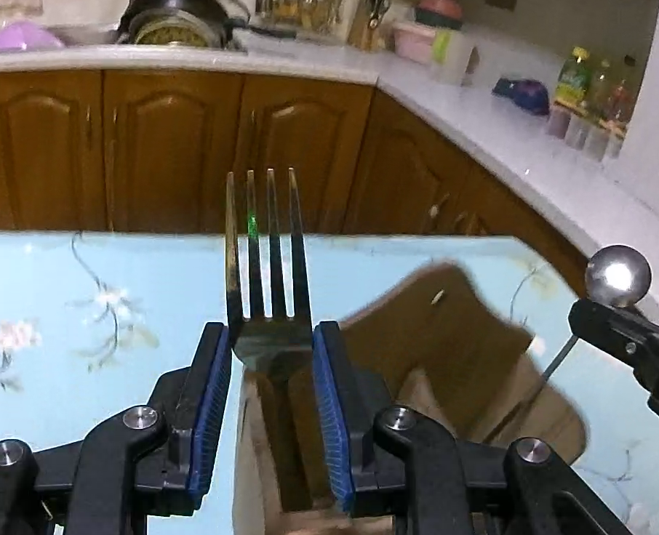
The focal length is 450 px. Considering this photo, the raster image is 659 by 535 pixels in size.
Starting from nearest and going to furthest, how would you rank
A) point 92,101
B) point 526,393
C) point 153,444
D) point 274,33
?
point 153,444 < point 526,393 < point 92,101 < point 274,33

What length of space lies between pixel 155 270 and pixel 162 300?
0.04 meters

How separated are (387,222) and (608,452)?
86.5 cm

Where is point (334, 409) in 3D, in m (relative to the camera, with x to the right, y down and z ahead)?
(0.002, 0.030, 0.091)

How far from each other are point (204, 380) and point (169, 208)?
3.893 ft

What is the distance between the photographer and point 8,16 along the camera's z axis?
1.07 meters

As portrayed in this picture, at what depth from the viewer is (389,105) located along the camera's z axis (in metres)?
1.07

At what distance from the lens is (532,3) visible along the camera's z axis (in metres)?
1.19

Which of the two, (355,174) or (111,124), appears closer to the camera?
(111,124)

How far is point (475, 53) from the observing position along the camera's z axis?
4.917 feet

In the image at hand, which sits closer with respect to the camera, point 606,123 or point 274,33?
point 606,123

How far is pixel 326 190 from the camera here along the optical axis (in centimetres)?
130.7

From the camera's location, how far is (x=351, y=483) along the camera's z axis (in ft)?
0.24

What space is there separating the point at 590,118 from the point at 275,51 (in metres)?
0.85

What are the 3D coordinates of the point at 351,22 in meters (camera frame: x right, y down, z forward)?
(0.101, -0.860, 1.422)

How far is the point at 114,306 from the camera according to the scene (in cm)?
35.1

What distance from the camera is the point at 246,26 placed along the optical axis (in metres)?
1.09

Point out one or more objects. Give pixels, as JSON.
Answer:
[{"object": "wooden holder", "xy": [318, 480]}, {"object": "four-tined steel fork", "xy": [272, 338]}]
